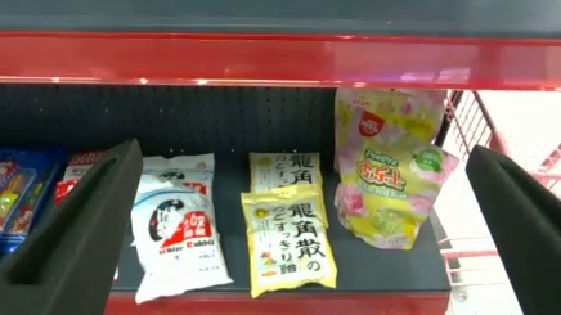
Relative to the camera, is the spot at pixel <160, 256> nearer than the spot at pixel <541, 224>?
nope
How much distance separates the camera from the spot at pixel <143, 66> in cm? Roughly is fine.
~33 cm
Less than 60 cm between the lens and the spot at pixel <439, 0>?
yep
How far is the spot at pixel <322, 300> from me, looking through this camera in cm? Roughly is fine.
~61 cm
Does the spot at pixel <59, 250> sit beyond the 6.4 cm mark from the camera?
yep
